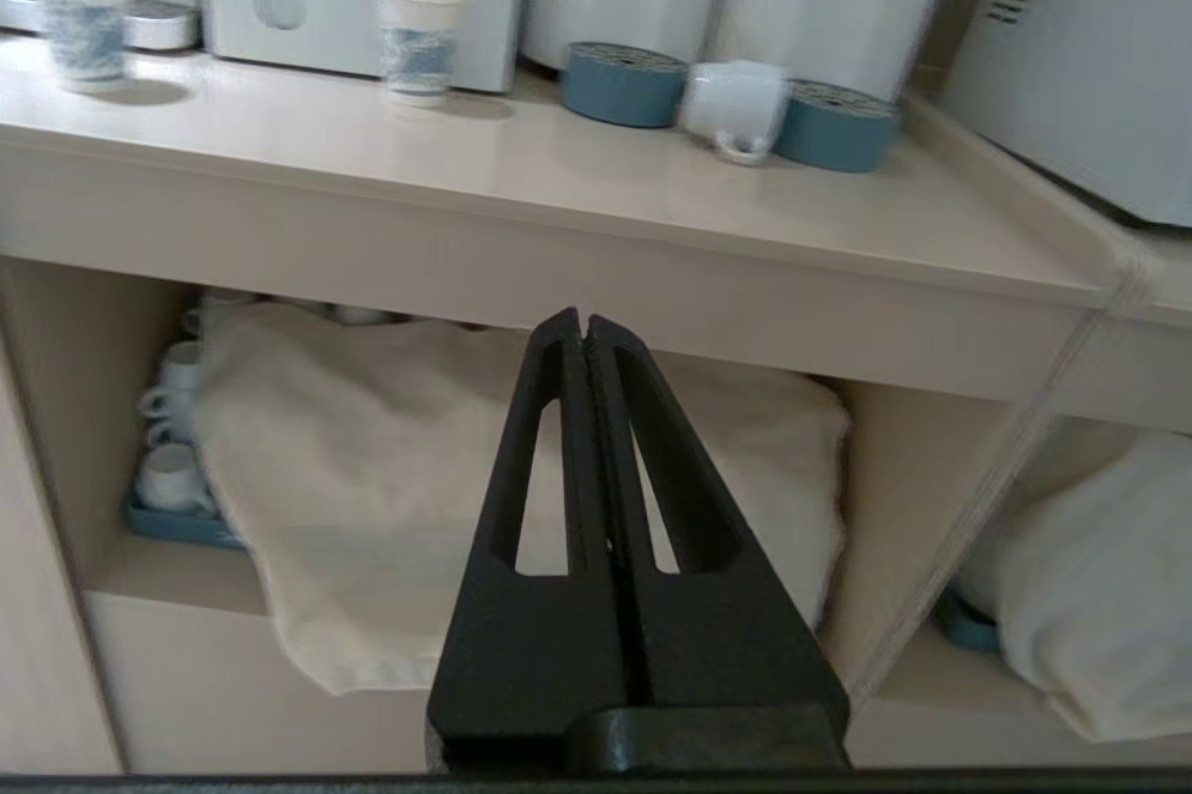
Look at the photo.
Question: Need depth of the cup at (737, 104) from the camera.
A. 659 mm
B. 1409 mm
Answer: A. 659 mm

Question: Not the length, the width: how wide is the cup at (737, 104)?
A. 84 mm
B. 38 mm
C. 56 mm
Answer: A. 84 mm

